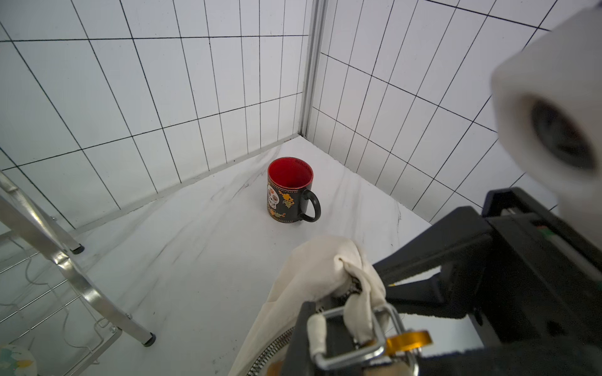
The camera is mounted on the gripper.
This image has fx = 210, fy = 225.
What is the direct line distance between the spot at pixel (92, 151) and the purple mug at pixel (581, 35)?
I don't see a purple mug.
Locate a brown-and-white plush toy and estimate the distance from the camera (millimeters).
No brown-and-white plush toy in view, so I can't say.
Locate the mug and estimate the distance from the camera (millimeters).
(289, 192), 430 mm
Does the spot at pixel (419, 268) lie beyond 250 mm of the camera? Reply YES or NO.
NO
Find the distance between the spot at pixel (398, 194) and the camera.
From where the picture was taken, the spot at pixel (398, 194) is about 672 mm away.
